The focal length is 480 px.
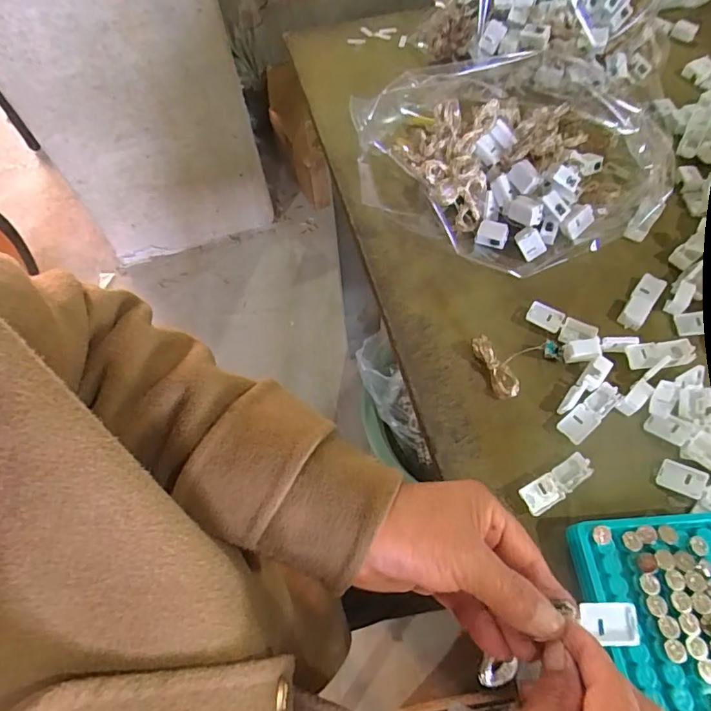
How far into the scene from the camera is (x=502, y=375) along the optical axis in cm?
36.9

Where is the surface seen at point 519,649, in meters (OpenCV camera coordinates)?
(0.084, 0.150, 0.247)

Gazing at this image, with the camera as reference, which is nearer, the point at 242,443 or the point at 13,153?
the point at 242,443

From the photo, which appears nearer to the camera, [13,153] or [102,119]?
[102,119]

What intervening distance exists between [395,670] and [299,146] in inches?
45.64

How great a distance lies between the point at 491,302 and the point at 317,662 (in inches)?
12.26

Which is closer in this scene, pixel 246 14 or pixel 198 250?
pixel 246 14

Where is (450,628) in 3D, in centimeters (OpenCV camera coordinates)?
(17.5, 50.4, 89.4)

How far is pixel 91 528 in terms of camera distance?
17.1 centimetres

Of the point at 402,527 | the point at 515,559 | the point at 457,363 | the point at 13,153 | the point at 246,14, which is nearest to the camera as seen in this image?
the point at 402,527

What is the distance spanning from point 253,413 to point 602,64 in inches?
19.61

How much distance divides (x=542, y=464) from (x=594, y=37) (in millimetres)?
412

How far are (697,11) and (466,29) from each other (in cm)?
32.1

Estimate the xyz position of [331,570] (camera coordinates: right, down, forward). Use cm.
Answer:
(-1.2, 11.0, 24.7)

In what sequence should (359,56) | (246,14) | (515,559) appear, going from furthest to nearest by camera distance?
(246,14)
(359,56)
(515,559)

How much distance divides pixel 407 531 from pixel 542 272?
0.28 metres

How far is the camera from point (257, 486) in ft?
0.81

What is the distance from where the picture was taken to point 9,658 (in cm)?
15.7

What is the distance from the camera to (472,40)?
0.50 m

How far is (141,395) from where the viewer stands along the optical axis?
0.26 metres

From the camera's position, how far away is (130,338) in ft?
0.90

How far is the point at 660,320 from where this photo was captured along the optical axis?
0.40 metres

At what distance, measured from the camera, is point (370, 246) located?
0.44 m
